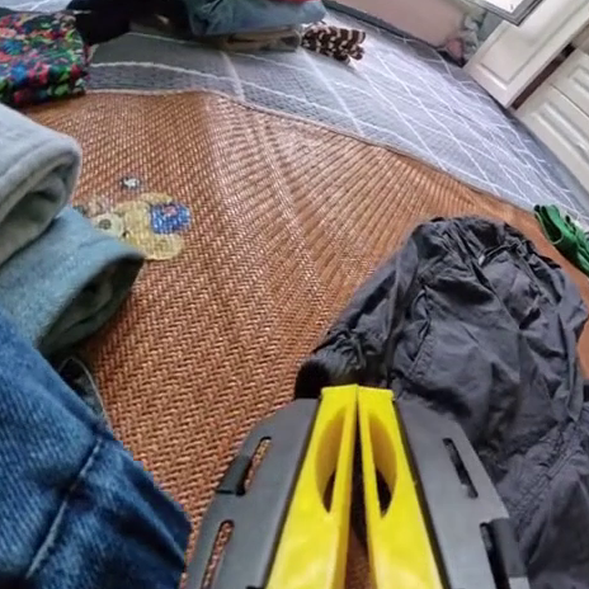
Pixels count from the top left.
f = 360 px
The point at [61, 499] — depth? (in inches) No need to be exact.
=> 3
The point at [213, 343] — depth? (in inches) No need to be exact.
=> 9
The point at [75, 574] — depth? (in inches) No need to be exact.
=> 3
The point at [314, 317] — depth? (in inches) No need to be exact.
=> 11
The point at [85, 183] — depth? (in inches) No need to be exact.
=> 12
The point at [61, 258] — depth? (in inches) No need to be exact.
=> 7
